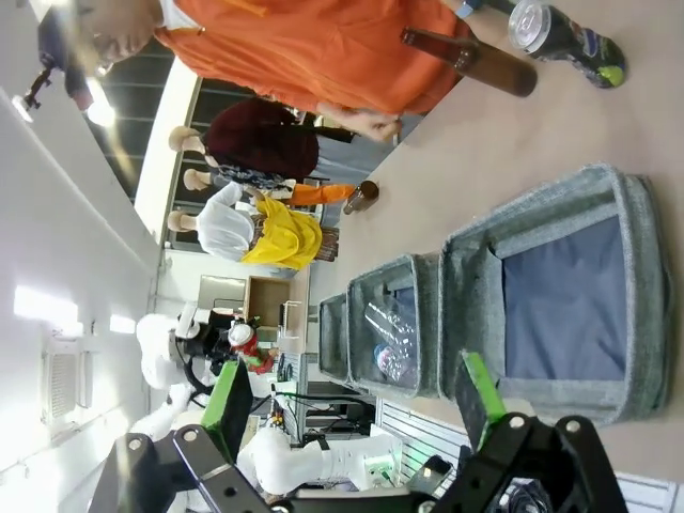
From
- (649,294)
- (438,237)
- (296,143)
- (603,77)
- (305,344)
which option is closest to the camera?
(649,294)

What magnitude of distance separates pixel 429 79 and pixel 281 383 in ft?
6.874

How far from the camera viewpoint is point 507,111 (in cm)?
50.8

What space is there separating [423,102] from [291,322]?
6.520 feet

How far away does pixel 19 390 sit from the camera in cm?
172.0

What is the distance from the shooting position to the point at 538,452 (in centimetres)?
8.7

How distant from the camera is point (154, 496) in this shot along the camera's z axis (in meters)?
0.081

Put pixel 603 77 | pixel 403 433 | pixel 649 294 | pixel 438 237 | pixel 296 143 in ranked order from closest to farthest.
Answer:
pixel 649 294 < pixel 603 77 < pixel 438 237 < pixel 403 433 < pixel 296 143

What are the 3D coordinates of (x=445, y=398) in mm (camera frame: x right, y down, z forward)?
(127, 168, 453)

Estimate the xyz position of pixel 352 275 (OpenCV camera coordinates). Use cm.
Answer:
(2.7, 3.4, 115.5)

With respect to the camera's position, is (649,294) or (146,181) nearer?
(649,294)

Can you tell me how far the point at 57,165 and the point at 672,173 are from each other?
3.046 metres

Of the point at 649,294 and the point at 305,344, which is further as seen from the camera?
the point at 305,344

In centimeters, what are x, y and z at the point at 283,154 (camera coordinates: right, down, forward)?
(-31.6, -58.2, 199.8)

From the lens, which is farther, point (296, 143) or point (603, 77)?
point (296, 143)

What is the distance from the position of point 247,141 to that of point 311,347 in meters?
1.283

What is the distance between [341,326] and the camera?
3.685 ft

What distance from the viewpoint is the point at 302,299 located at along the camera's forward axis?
98.53 inches

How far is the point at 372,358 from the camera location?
2.601 feet

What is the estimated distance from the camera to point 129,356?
162.70 inches

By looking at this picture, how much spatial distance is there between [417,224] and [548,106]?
0.391 meters

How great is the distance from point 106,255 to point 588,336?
3.965m

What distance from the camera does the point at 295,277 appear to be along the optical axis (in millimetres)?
2794
